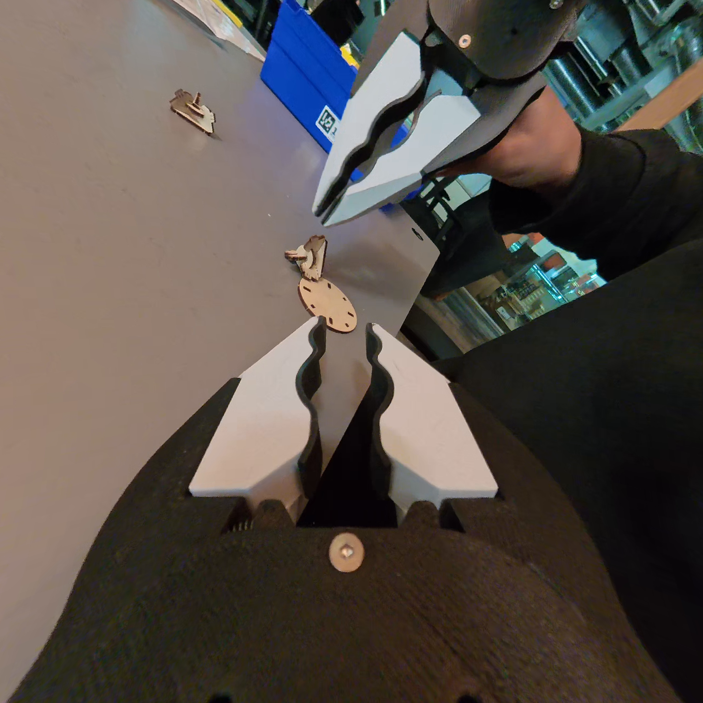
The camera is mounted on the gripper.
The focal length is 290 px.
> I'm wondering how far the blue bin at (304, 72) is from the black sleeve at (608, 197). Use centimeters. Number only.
43.9
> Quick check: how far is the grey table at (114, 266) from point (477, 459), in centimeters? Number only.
15.6
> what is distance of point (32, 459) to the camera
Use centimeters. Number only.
8.0
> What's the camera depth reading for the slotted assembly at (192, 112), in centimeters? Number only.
23.4
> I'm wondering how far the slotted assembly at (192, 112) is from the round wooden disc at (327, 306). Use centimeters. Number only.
19.2
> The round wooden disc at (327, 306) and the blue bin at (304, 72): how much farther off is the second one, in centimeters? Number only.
21.7
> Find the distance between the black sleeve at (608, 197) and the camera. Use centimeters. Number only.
25.4
